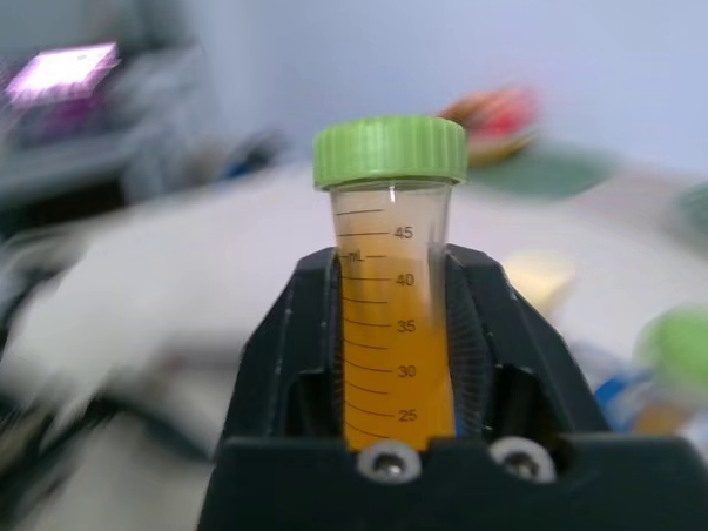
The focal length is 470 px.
### Camera distance of the surface at x=656, y=427?
Approximately 190 mm.

### Along the viewing direction, how far away is the surface at x=288, y=471?
Approximately 55 mm.

### the depth at the surface at x=397, y=261?
Approximately 93 mm.

